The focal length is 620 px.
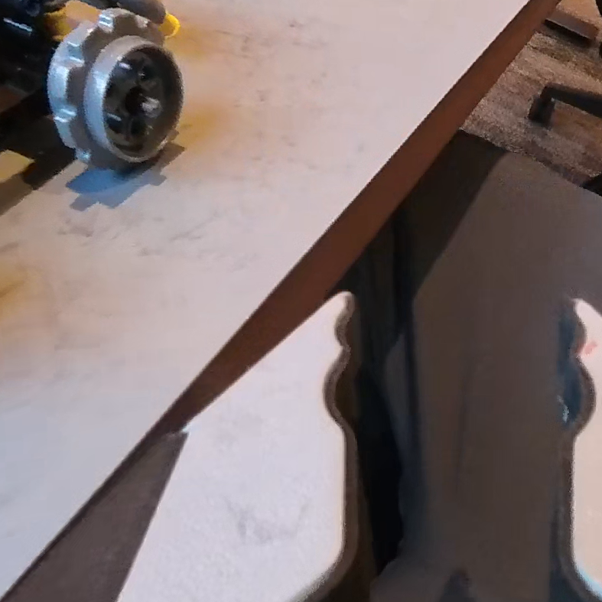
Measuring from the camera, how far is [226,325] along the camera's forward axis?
16.5 centimetres

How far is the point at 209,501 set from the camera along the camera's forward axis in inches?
3.33

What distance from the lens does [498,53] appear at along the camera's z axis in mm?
270

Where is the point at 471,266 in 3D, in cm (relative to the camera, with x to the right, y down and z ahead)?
(9.0, -1.7, 30.7)

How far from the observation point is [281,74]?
9.17 inches

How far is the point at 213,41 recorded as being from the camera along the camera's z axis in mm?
241

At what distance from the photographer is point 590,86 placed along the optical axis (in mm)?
1435

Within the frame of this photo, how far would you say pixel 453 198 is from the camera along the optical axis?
1.089ft

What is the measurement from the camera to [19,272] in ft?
0.57

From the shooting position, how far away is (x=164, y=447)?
3.77 inches
